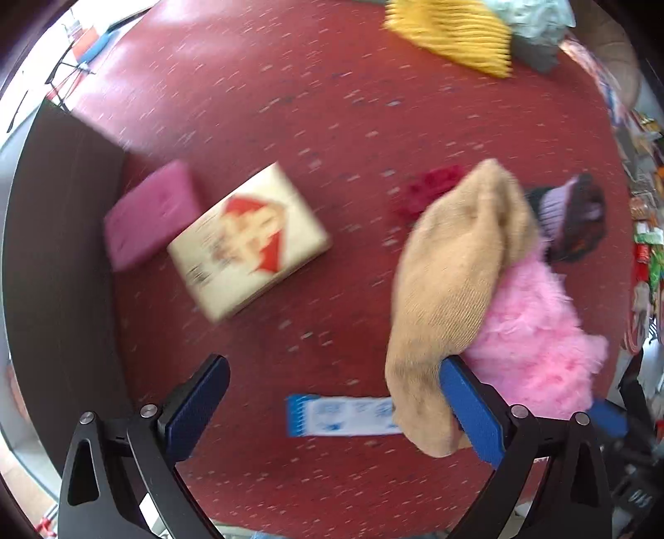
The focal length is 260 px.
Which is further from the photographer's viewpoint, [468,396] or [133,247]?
[133,247]

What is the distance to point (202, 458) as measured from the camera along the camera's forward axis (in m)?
0.14

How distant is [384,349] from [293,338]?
0.05 m

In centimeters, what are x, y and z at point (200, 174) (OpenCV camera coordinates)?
(-8.1, -6.6, 13.0)

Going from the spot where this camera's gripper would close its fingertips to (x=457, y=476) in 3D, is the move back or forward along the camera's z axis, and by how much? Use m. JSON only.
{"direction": "forward", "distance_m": 0.023}

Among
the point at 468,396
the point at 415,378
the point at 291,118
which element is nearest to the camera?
the point at 468,396

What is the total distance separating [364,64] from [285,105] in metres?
0.07

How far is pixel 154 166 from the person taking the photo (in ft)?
0.41

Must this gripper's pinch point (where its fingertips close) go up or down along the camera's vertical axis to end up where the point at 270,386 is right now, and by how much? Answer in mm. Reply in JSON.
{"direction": "down", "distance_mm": 26}

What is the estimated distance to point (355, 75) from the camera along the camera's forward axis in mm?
132

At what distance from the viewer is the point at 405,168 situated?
0.14 metres

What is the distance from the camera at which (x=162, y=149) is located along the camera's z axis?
12.6cm

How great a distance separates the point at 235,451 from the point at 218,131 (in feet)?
0.70

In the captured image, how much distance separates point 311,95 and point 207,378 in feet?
0.55

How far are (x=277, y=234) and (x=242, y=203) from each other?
0.94 inches

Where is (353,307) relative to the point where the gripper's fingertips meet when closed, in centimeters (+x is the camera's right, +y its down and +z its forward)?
(1.1, -2.1, 0.9)

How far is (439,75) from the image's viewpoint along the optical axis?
0.14 metres

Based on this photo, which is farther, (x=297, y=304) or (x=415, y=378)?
(x=297, y=304)

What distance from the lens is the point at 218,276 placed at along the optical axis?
113 millimetres

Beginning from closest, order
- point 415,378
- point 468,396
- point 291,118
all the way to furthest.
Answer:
point 468,396, point 415,378, point 291,118

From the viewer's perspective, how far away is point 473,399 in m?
0.07

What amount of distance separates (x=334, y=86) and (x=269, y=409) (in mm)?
211

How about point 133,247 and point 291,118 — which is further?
point 291,118

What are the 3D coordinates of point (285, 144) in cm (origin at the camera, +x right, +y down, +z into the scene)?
(-2.9, -8.2, 13.2)

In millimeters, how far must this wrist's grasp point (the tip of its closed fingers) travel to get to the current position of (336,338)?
10

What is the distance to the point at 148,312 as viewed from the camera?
13.1 cm

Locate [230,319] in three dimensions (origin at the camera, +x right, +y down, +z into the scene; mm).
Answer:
(-59, 20, 135)
